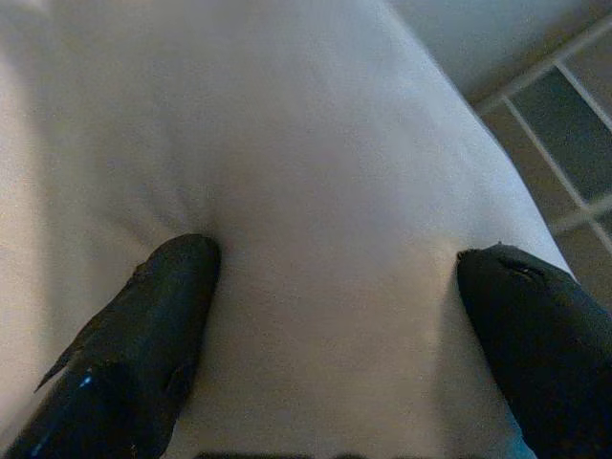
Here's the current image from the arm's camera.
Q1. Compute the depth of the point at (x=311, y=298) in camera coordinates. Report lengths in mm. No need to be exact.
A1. about 96 mm

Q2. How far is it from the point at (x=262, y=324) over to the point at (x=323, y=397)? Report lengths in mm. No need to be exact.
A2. about 22 mm

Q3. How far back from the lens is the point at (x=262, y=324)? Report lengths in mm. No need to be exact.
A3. about 88 mm

